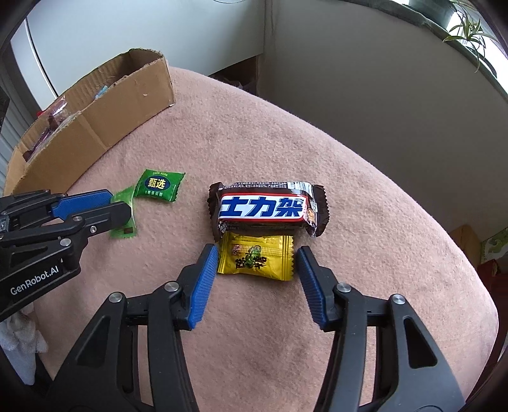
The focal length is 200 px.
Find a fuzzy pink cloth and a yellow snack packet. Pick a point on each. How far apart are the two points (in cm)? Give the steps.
Fuzzy pink cloth: pixel (256, 352), depth ~ 9.3 cm
Yellow snack packet: pixel (267, 256), depth ~ 11.2 cm
Difference across the image ~ 6.0 cm
Depth difference = 11.2 - 9.3 = 1.9 cm
Straight-line distance = sqrt(difference across the image**2 + depth difference**2) = sqrt(6.0**2 + 1.9**2) = 6.3 cm
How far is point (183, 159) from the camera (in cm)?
15.7
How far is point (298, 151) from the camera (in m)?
0.161
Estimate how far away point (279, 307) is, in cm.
10.7
